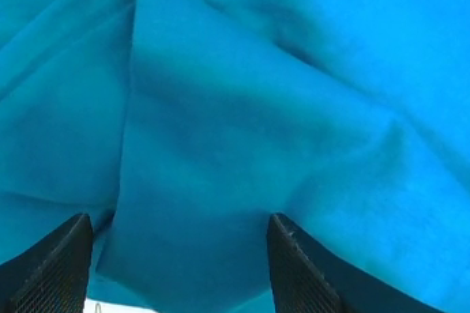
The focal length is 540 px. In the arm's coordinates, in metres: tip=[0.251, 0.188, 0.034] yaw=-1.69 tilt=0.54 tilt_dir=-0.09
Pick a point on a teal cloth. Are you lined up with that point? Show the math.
Teal cloth: pixel (184, 34)
Spot straight below the gripper: (178, 220)
Offset right in the picture ≈ 0.002 m
Offset up in the picture ≈ 0.053 m
Picture right, in the arm's axes = (cos(yaw), sin(yaw)) = (cos(-1.69), sin(-1.69)) = (-0.119, -0.993)
Picture up, in the arm's axes = (-sin(yaw), cos(yaw)) = (0.993, -0.119)
Move = offset right × picture right + offset up × picture up = 0.002 × (-0.119, -0.993) + 0.053 × (0.993, -0.119) = (0.052, -0.008) m
Target = tip + move = (0.251, 0.188) + (0.052, -0.008) = (0.303, 0.180) m
Distance to move = √(0.052² + (-0.008)²) = 0.053 m
Lined up (within 0.02 m)? 0.053 ≥ 0.02, so no
